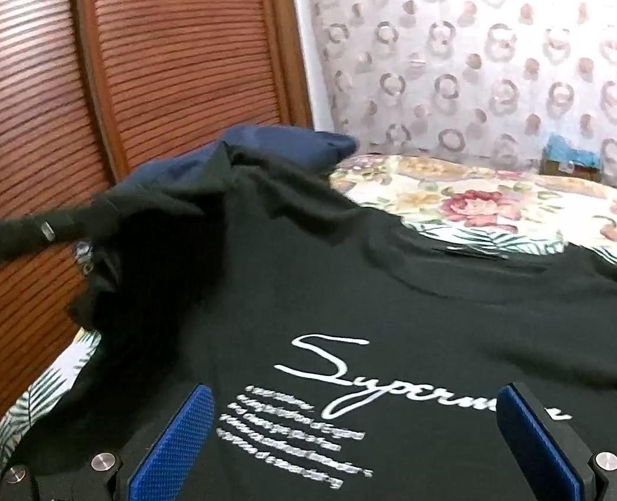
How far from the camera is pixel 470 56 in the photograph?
1.732 metres

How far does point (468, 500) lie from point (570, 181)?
5.021 ft

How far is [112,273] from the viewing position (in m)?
0.230

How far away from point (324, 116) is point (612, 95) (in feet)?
5.959

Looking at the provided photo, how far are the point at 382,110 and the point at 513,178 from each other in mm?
1126

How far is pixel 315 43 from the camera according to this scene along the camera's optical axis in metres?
2.171

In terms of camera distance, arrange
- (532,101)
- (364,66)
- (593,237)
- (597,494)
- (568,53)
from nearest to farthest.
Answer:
1. (597,494)
2. (593,237)
3. (568,53)
4. (532,101)
5. (364,66)

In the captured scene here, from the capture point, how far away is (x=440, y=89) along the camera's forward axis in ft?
6.342

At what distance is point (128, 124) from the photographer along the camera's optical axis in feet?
2.893

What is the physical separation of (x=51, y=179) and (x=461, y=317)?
2.967 ft

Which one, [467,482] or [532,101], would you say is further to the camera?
[532,101]

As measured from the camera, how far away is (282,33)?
1.308 m

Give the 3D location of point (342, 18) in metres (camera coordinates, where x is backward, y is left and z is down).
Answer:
(-1.987, -0.155, -1.450)

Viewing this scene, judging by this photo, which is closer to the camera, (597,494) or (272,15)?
(597,494)

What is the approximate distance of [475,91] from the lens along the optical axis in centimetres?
182.4

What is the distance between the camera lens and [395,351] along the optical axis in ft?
0.812

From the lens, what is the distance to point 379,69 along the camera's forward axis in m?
2.073

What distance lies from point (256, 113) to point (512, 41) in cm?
142.6

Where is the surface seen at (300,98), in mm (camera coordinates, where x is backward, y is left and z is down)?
(-1494, 49, -644)

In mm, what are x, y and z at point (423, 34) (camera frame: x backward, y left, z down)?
(-1807, -603, -1258)

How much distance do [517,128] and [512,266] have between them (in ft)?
6.348

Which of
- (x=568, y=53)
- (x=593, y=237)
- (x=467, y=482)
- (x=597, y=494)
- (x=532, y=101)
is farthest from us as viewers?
(x=532, y=101)

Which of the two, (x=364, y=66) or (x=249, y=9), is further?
(x=364, y=66)
